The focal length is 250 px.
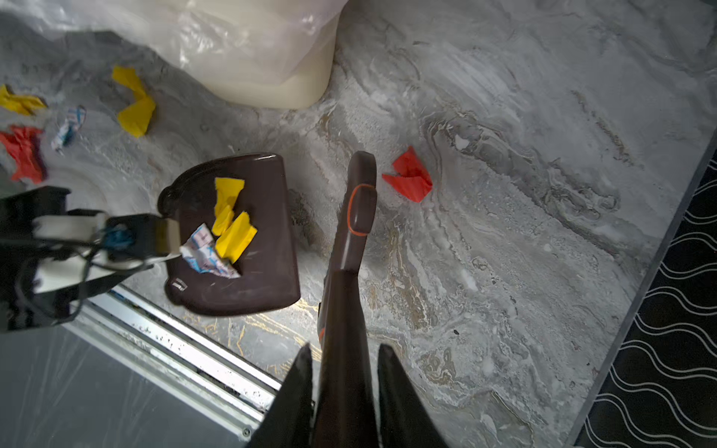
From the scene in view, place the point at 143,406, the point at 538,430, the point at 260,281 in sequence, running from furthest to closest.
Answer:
the point at 143,406 > the point at 538,430 > the point at 260,281

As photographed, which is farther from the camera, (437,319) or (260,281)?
(437,319)

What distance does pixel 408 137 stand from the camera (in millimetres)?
356

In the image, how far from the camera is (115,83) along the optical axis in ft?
1.248

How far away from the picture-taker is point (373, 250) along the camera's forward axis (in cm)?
35.4

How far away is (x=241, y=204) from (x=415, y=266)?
0.237m

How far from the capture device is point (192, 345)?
1.194 ft

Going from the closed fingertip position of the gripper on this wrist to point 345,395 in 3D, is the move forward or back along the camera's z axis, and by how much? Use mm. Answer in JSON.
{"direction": "back", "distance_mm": 24}

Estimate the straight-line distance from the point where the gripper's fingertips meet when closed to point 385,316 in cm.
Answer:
27.3

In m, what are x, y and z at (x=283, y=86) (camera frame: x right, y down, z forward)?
(-0.068, -0.135, 0.275)

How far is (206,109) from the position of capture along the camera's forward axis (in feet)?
1.221

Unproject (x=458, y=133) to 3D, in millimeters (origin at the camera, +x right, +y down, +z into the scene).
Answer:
(159, -113, 353)

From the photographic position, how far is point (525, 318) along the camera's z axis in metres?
0.340

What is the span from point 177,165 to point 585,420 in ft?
2.312

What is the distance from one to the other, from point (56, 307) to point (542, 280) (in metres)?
0.509

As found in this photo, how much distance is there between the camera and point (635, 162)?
33.9 centimetres

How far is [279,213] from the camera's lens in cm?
29.0

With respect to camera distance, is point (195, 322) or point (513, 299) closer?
point (513, 299)

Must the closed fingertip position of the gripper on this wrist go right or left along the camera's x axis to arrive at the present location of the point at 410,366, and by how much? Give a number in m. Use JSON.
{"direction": "right", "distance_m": 0.091}

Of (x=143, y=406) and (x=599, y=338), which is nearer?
(x=599, y=338)

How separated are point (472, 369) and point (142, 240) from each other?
400 millimetres

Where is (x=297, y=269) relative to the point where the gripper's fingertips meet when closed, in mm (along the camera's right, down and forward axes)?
(-54, 4, 193)

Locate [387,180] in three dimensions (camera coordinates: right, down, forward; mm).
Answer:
(58, -50, 347)

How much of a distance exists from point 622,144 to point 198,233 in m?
0.558

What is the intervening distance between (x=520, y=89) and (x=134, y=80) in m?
0.551

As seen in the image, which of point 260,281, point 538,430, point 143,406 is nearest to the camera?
point 260,281

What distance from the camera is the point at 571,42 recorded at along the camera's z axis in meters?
0.349
